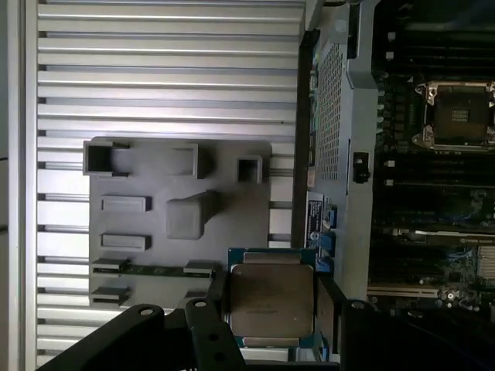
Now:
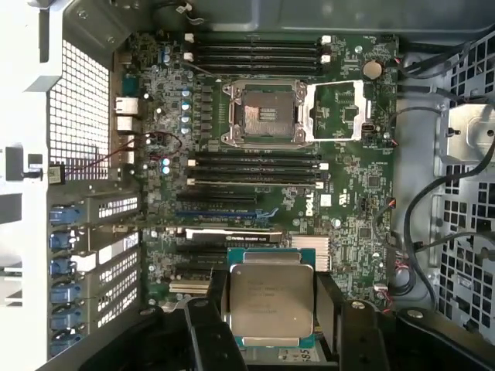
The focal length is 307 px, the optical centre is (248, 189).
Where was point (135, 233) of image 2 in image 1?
hidden
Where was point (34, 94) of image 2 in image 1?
[366, 91]
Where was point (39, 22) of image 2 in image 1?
[349, 16]
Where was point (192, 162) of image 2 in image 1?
[392, 163]
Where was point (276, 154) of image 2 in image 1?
[466, 156]
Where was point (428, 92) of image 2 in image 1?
out of view
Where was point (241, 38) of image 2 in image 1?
[436, 38]
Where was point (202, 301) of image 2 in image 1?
on the gripper
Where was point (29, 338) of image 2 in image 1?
hidden
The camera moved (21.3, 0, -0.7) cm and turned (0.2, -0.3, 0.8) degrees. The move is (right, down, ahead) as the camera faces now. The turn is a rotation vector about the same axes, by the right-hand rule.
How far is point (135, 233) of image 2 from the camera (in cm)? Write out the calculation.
Match in image 1: hidden, so can't triangulate
Estimated depth ≈ 34.0 cm
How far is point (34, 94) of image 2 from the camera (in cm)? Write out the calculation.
Match in image 1: (366, 91)
Lens distortion: small
Without the rotation = (366, 91) rotated by (-0.2, 0.3, -0.8) degrees = (366, 90)
Disparity in x = 366 - 34 = 332 px
Pixels from centre = 366 - 248 = 118 px
Depth = (focal length * move right - pixels from centre * move ahead) / disparity = (307 * 21.3 - 118 * (-0.7)) / 332 = (6539.1 - (-82.6)) / 332 = 6621.7 / 332 = 19.9 cm
